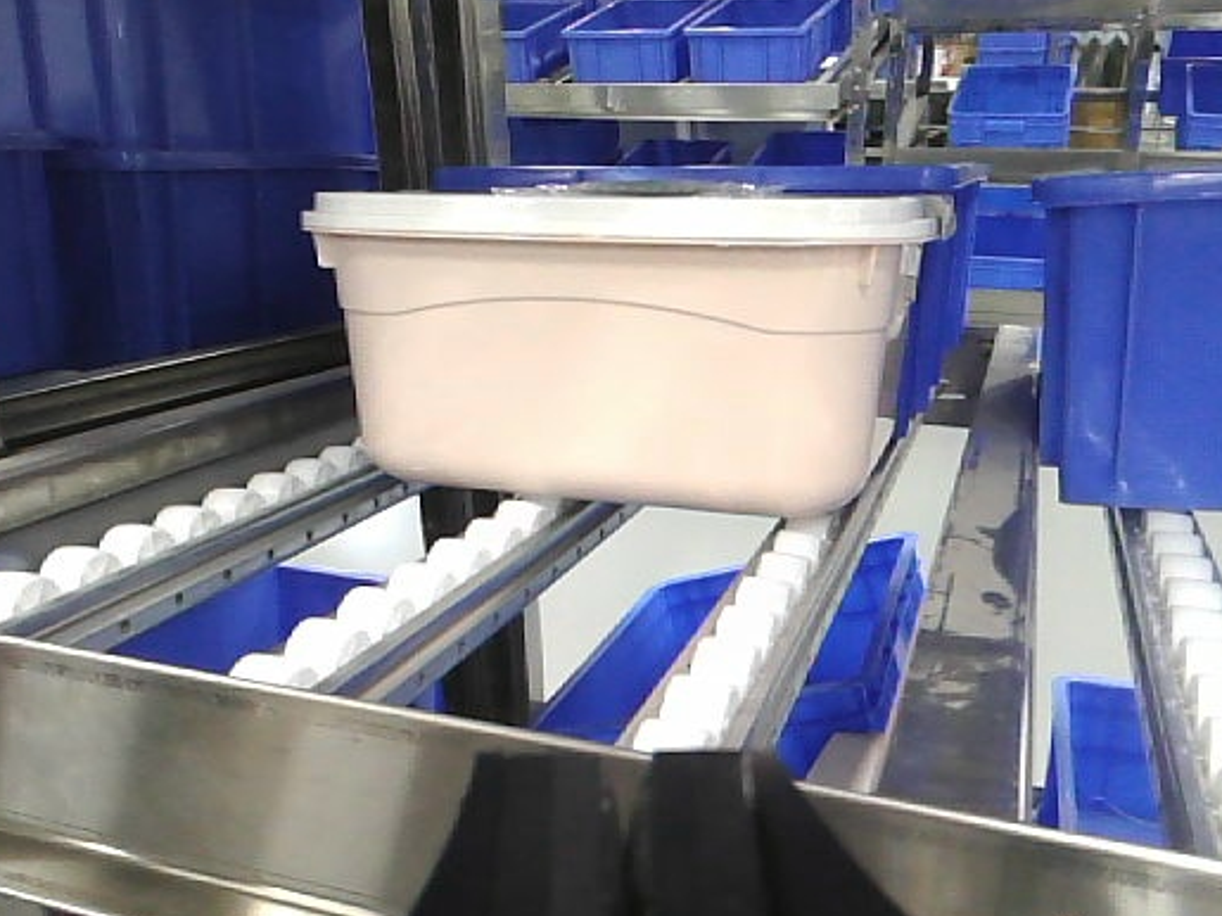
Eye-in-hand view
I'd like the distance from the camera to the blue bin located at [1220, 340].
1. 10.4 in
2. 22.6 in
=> 2
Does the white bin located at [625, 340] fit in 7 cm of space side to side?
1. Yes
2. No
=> 2
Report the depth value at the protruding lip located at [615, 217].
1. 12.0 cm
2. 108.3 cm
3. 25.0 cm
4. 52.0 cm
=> 4
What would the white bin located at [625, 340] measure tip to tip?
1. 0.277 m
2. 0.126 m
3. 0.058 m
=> 1
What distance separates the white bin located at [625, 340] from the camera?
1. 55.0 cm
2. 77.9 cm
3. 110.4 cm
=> 1
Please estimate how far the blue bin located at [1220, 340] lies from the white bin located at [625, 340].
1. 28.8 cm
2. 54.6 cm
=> 1
